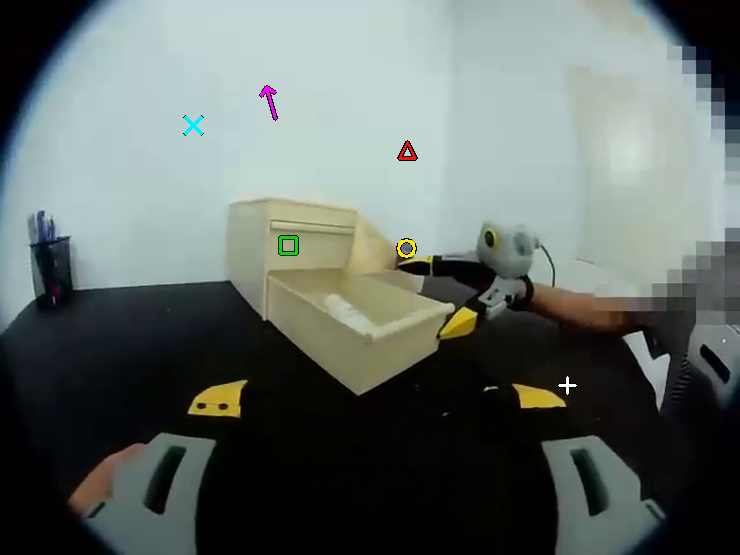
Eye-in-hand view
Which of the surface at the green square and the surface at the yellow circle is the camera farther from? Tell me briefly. The surface at the yellow circle, it's more distant.
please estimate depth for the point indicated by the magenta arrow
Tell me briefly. Looks like 34.3 cm.
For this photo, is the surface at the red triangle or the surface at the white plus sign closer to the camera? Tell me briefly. The surface at the white plus sign is nearer the lens.
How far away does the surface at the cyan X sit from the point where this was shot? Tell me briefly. Approximately 27.7 cm.
